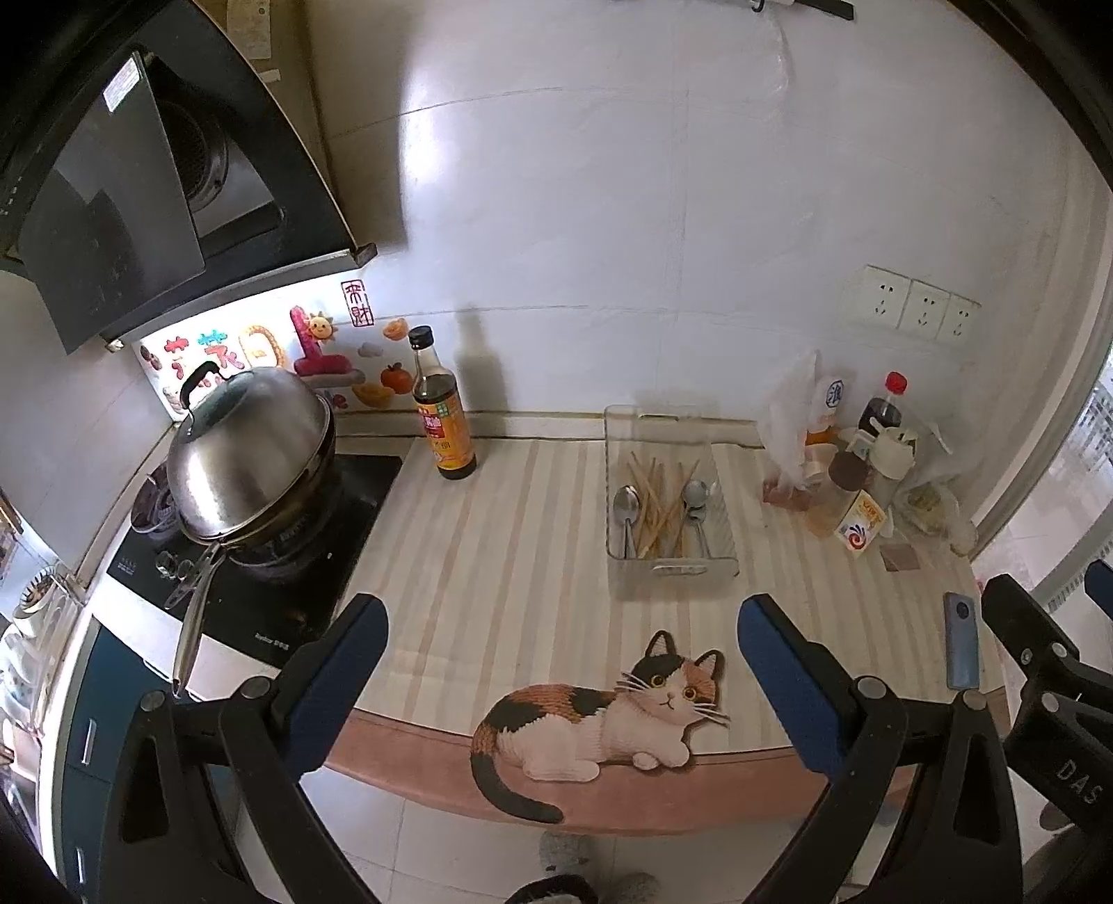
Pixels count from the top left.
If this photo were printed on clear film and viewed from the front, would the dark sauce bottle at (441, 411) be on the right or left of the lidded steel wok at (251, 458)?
Right.

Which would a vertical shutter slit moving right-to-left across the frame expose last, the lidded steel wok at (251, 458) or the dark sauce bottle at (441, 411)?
The lidded steel wok.

